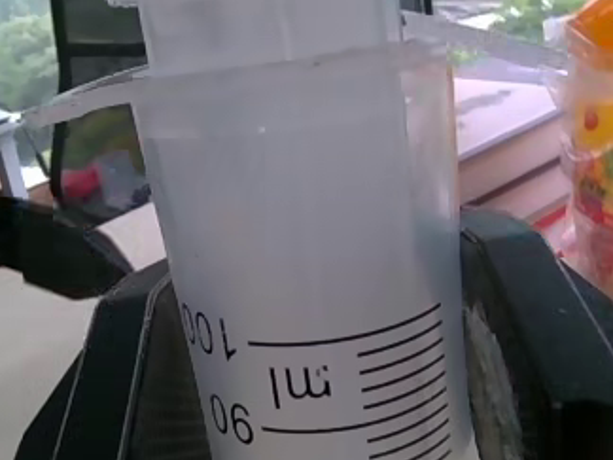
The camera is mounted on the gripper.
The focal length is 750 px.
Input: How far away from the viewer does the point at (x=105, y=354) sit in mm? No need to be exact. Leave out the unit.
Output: 77
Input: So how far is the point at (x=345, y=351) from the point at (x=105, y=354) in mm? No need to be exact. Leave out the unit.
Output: 25
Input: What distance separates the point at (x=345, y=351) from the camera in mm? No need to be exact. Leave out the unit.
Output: 79
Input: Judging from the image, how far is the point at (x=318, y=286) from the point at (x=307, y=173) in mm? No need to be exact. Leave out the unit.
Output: 12
